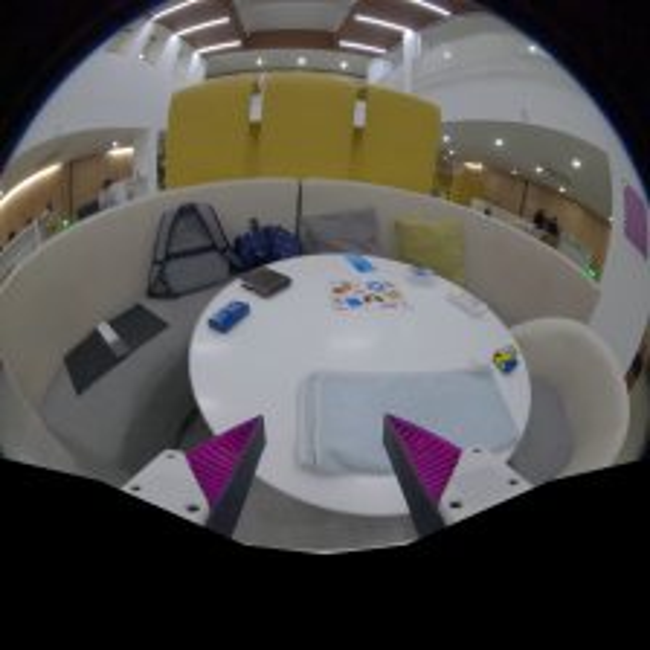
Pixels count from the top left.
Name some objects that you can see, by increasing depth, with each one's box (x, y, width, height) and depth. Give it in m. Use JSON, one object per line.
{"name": "light blue folded towel", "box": [299, 369, 220, 107], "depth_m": 0.371}
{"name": "yellow and blue toy", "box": [493, 345, 26, 29], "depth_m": 0.460}
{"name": "blue packet", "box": [209, 302, 41, 32], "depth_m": 0.538}
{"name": "black wallet", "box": [241, 267, 52, 32], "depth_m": 0.652}
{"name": "white box", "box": [447, 290, 38, 26], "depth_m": 0.662}
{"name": "sticker sheet", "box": [328, 281, 84, 29], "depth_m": 0.675}
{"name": "blue packet", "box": [345, 255, 32, 18], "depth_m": 0.857}
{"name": "gray backpack", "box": [148, 203, 96, 96], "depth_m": 1.077}
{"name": "navy blue bag", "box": [235, 218, 67, 49], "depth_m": 1.253}
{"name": "yellow pillow", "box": [395, 221, 69, 66], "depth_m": 1.304}

